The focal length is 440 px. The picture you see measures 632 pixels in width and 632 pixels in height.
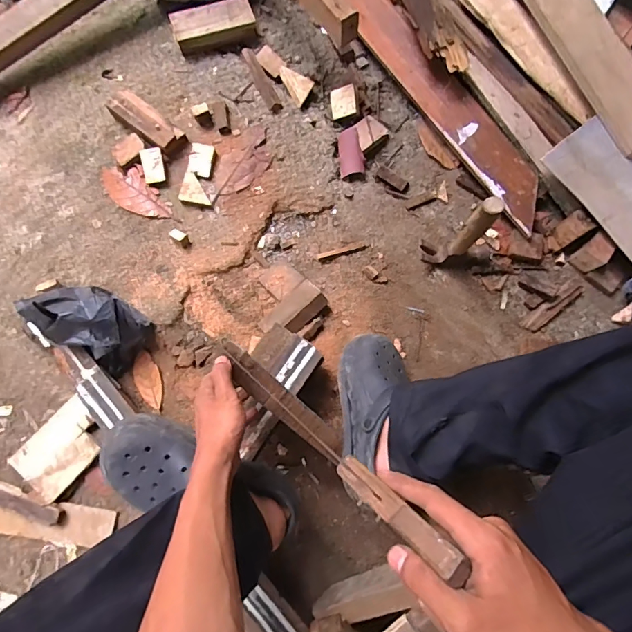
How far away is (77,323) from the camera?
0.669m

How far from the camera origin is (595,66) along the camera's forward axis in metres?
0.730

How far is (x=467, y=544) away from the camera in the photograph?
28.2 cm

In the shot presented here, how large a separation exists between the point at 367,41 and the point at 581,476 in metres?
0.813

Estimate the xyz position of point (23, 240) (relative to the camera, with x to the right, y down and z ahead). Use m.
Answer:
(-0.533, -0.138, 0.797)

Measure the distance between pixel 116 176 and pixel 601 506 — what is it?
85.8 centimetres

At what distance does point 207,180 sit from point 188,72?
9.29 inches

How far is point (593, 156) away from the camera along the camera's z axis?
74.4 centimetres

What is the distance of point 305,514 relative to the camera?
0.737 m

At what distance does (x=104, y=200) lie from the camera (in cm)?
81.2

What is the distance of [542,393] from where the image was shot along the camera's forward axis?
440mm

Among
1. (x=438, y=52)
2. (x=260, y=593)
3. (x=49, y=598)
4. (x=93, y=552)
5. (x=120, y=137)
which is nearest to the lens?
(x=49, y=598)

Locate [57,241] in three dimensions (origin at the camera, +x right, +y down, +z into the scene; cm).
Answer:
(-46.9, -13.5, 79.5)

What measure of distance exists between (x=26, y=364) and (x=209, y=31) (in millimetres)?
699

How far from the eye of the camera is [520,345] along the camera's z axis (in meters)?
0.751

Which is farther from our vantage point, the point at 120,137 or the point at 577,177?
the point at 120,137

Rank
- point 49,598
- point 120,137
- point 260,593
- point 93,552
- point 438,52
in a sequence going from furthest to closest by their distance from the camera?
point 120,137 > point 438,52 > point 260,593 > point 93,552 > point 49,598

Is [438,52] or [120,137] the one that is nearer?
[438,52]

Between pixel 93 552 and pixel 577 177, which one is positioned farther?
pixel 577 177

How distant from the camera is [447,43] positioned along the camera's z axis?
0.751m

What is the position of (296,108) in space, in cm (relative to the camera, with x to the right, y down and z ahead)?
(-3.8, -40.0, 84.6)

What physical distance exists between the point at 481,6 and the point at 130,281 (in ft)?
2.628

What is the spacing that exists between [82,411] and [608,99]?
3.367 ft
